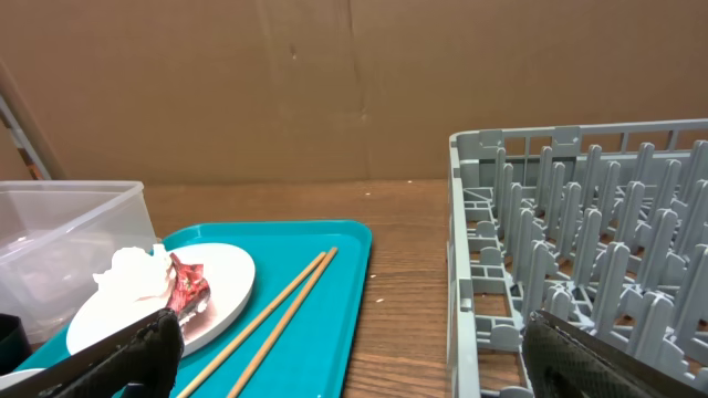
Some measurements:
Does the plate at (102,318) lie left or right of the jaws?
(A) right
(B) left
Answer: B
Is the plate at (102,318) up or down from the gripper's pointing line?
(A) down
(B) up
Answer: A
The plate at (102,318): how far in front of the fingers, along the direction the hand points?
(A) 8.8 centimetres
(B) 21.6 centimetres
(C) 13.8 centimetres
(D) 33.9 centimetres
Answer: B
